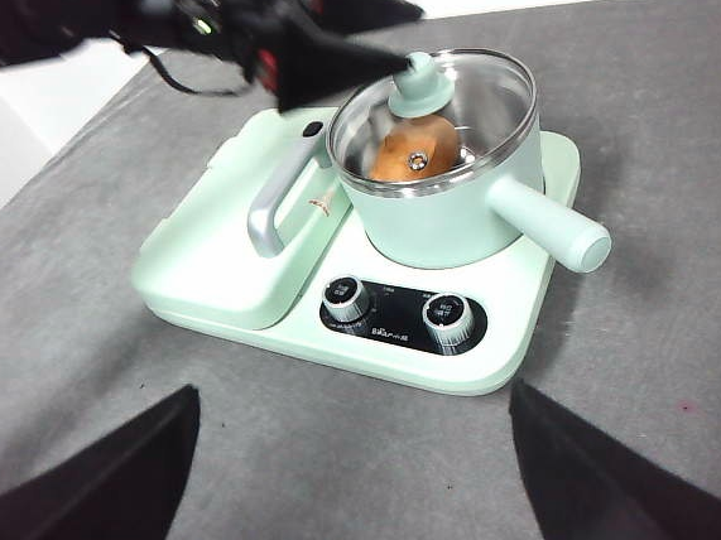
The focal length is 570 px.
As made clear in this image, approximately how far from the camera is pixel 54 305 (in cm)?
66.2

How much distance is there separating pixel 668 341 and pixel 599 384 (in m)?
0.058

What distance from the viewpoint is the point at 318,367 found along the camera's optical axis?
48.5 centimetres

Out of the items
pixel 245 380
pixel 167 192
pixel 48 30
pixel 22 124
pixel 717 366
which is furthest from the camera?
pixel 22 124

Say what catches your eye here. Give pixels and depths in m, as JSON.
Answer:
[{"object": "steamer", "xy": [438, 212], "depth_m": 0.390}, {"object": "potato", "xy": [418, 152], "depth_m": 0.412}, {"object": "lid", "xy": [475, 91], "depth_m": 0.432}]

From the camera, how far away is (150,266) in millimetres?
507

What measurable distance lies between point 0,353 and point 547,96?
0.667m

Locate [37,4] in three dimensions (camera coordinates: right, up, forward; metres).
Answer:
(-0.177, 0.145, 0.309)

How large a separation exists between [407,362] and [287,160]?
19.8 cm

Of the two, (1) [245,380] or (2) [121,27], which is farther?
(1) [245,380]

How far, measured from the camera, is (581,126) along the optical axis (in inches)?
22.40

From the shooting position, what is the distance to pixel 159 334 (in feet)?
1.883

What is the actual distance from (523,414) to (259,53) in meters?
0.296

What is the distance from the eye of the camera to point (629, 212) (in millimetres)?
483

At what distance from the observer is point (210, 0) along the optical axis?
0.337 meters

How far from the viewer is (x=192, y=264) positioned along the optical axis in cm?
48.9

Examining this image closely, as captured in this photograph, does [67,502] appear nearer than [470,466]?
Yes

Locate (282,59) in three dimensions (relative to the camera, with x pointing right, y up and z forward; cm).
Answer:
(-4.7, 12.7, 34.4)
